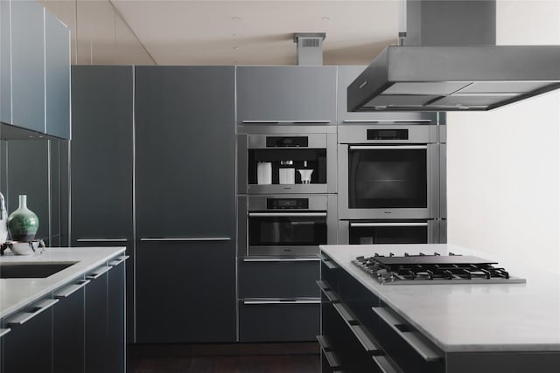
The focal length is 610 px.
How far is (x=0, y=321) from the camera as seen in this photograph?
6.09 ft

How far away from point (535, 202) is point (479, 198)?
55 cm

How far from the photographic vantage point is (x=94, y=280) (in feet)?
9.64

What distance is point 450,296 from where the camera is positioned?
6.66 ft

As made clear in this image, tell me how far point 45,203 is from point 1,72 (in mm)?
1689

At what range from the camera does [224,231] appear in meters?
4.62

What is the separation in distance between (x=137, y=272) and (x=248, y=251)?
85 centimetres

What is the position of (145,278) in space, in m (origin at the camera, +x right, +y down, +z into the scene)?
(-1.01, 0.69, 4.59)

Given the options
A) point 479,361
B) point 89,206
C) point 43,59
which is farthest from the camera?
point 89,206

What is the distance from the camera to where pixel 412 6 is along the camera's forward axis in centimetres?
263

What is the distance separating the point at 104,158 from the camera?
4566 mm

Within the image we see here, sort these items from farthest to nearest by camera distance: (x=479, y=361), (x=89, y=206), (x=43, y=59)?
(x=89, y=206), (x=43, y=59), (x=479, y=361)

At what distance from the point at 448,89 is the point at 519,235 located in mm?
3285

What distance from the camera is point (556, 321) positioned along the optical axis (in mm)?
1648

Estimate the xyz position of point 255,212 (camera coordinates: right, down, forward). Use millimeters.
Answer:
(-184, 201, 4656)

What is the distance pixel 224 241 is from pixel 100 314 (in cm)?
165

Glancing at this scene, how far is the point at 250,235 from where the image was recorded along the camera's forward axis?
15.3ft

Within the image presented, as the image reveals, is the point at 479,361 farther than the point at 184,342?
No

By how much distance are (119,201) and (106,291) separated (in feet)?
4.89

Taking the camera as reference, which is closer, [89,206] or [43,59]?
[43,59]

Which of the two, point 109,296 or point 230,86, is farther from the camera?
point 230,86

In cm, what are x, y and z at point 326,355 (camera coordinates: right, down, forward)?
(26, 92, 333)

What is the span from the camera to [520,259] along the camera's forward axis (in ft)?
18.1
